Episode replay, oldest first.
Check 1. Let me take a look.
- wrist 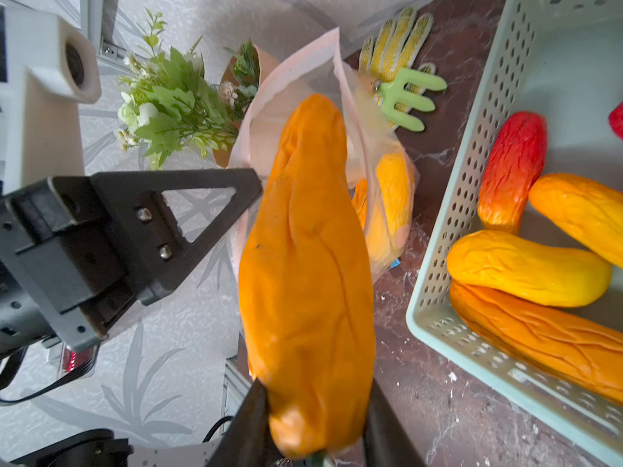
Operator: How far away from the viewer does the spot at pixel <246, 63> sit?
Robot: ~42.4 centimetres
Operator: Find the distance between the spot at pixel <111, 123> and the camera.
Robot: ~62.2 centimetres
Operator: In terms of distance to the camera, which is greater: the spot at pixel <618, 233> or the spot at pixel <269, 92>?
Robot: The spot at pixel <618, 233>
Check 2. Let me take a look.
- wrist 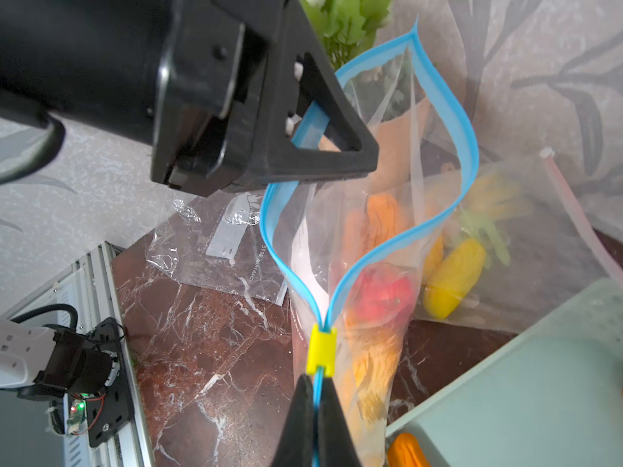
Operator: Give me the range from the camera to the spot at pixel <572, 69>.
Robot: ~34.2 centimetres
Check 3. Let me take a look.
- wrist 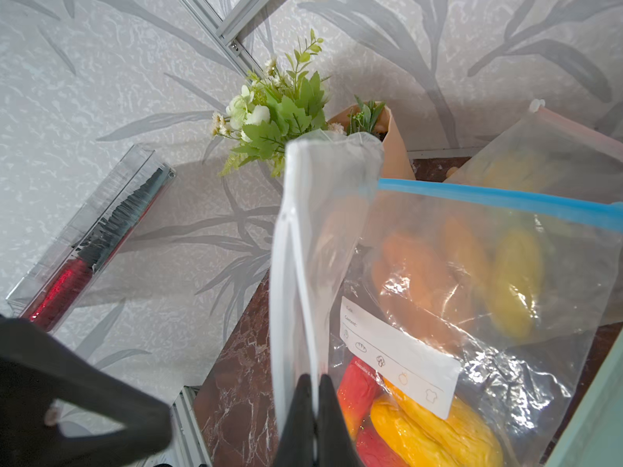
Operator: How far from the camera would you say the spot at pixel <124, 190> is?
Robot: ~50.9 centimetres
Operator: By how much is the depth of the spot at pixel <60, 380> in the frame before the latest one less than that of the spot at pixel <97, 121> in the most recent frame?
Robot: 13.4 centimetres
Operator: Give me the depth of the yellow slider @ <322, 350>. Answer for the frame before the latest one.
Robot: ~8.5 centimetres
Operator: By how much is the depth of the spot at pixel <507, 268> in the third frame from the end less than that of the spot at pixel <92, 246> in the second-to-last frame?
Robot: 40.3 centimetres
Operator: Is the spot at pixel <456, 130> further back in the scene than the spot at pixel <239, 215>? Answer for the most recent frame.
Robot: No
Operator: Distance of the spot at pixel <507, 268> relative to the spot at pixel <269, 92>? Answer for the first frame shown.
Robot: ~25.2 centimetres
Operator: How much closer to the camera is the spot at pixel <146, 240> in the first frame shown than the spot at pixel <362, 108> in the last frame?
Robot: 28.6 centimetres
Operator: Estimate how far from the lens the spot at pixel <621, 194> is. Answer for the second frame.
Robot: ~37.4 centimetres
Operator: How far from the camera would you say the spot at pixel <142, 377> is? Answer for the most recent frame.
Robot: ~64.1 centimetres
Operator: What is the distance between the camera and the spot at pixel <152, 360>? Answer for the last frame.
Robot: ~64.6 centimetres
